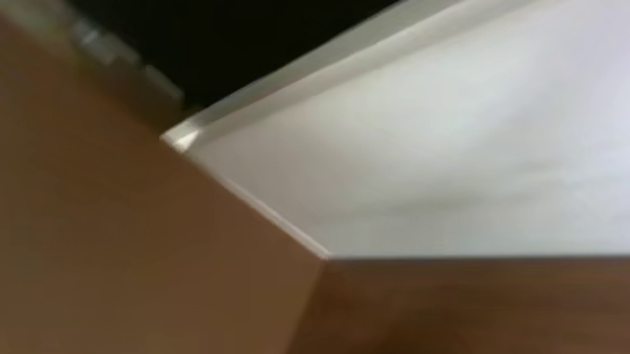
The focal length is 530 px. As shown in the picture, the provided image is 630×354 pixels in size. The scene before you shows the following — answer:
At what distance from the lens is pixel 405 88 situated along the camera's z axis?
54.9cm

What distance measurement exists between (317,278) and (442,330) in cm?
31.3

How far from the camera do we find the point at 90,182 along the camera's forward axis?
0.77m

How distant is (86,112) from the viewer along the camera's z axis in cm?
78.1

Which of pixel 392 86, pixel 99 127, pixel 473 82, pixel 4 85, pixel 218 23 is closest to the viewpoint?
pixel 473 82

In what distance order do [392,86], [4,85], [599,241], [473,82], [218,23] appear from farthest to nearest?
[218,23] > [4,85] > [599,241] > [392,86] > [473,82]

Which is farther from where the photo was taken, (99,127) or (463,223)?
(99,127)

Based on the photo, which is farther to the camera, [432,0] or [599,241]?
[599,241]

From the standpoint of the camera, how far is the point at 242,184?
903 mm

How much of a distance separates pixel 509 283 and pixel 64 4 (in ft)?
2.53

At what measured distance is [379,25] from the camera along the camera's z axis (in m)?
0.53

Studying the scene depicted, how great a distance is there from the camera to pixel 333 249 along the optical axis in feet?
3.27

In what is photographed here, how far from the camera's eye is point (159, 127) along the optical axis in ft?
2.80

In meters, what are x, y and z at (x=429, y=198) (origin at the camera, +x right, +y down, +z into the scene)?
(0.146, 0.029, 0.712)

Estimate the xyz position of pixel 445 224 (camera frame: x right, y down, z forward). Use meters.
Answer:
(0.176, 0.067, 0.749)

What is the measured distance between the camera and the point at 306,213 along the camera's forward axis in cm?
90.0

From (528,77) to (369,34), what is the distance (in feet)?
0.49

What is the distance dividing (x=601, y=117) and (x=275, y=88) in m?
0.34

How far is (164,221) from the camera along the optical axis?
2.726 ft

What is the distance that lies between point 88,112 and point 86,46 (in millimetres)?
109

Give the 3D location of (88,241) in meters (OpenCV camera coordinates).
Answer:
(-0.339, 0.095, 0.749)

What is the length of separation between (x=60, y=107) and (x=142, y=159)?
14.6cm

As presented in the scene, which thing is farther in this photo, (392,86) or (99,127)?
(99,127)
